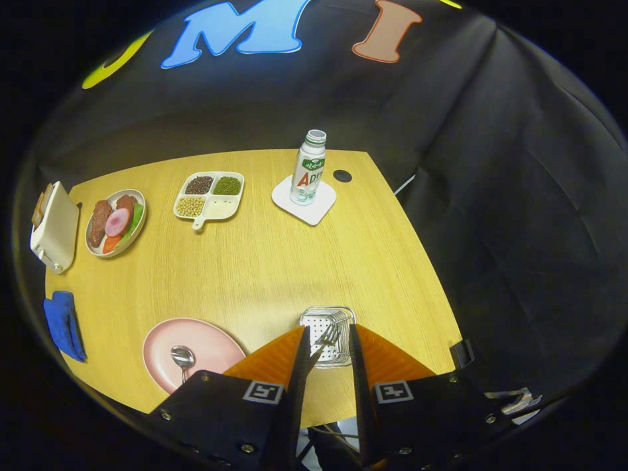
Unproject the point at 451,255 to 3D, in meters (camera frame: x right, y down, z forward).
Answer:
(0.487, 0.079, 0.659)

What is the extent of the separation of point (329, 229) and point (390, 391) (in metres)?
0.410

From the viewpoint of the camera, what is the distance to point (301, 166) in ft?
1.309

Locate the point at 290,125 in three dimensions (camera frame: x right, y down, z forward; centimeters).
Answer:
(-7.2, -35.5, 54.0)

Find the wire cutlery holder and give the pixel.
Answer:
[329,319]

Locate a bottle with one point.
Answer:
[310, 168]

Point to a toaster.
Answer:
(54,225)

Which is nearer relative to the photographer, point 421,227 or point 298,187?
point 298,187

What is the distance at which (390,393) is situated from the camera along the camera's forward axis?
0.188ft

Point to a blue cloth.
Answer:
(64,325)

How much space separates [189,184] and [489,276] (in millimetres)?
900

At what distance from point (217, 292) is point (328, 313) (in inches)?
7.43

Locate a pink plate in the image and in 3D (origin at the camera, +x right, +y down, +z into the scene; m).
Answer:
(210,341), at (-0.163, 0.182, 0.269)

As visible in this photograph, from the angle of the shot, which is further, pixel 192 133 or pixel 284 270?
pixel 192 133

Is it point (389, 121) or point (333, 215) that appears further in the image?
point (389, 121)

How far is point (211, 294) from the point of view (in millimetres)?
328

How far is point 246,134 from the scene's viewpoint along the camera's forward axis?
53.2cm

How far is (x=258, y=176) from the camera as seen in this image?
0.528 m

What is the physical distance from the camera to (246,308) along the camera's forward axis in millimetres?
326

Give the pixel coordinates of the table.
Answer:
(262, 262)

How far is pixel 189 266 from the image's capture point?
1.145 feet

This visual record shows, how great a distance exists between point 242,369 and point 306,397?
0.270 m

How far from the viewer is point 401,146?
0.662 m
